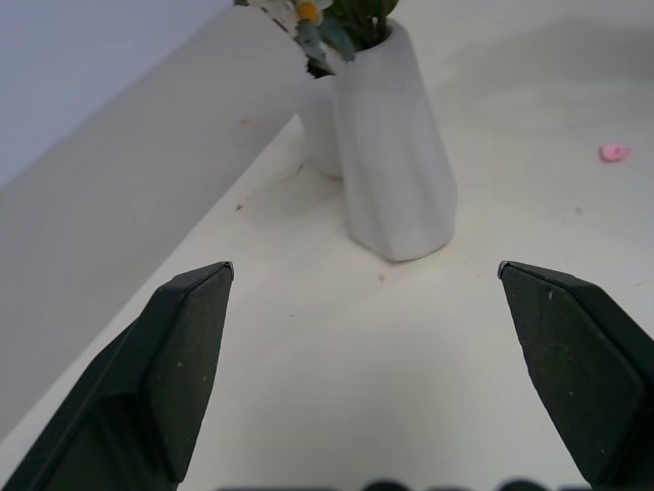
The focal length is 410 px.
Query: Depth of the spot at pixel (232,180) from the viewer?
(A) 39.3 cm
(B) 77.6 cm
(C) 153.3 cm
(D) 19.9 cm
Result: A
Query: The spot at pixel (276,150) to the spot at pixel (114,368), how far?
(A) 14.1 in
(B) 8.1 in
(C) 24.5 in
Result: A
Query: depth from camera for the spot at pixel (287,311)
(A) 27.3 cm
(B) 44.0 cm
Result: A
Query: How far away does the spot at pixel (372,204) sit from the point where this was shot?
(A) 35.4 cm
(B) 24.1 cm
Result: B
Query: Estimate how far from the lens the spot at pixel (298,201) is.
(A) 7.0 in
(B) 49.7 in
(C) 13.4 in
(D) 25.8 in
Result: C
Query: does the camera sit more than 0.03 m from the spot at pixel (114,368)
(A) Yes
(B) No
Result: A
